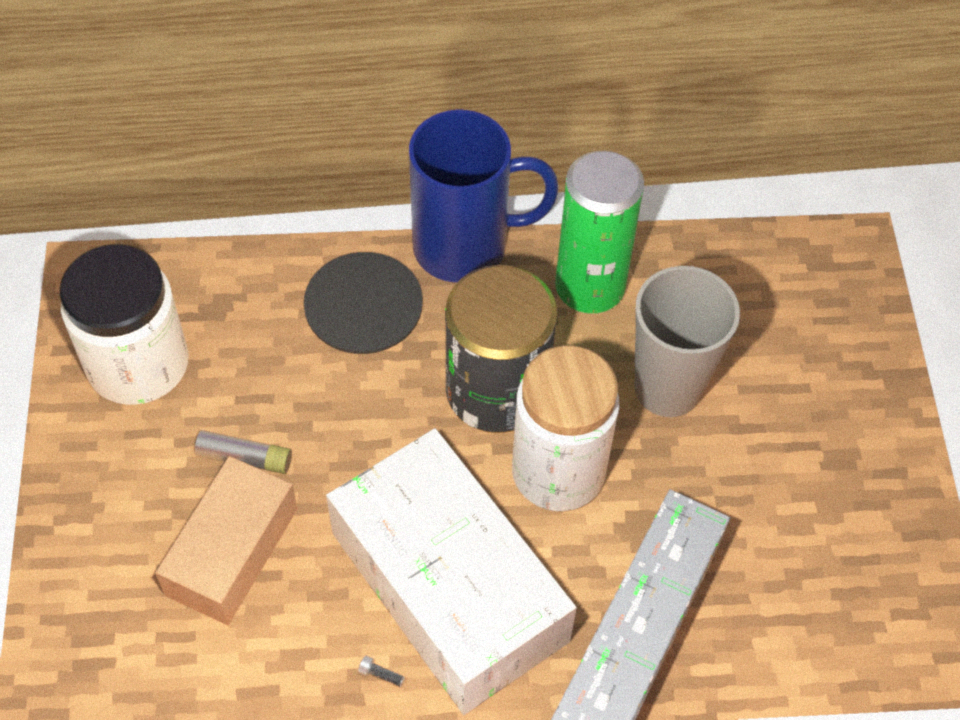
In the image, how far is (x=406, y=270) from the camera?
1139 millimetres

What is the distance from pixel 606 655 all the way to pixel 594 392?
0.17m

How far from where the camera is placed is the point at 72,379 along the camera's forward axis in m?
1.09

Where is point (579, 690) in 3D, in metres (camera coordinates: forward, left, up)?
(0.938, -0.062, -0.205)

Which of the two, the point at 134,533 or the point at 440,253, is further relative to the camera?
the point at 440,253

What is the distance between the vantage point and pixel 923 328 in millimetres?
1126

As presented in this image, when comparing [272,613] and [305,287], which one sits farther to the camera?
[305,287]

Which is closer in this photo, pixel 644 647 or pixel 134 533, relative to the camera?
pixel 644 647

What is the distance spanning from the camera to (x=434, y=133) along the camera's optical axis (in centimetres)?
108.7

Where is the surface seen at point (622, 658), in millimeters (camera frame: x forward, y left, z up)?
(949, -89, -187)

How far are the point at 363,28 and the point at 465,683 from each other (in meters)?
1.38

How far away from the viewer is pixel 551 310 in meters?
1.00

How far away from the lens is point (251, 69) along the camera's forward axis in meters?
2.07

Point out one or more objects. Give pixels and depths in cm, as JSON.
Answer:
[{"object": "jar", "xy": [564, 427], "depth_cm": 94.0}, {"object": "mug", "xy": [472, 213], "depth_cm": 106.6}]

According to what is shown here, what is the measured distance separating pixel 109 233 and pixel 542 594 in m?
0.46

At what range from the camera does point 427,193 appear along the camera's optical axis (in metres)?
1.06

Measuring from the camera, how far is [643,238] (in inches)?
45.80

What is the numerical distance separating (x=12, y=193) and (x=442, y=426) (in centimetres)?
108.5
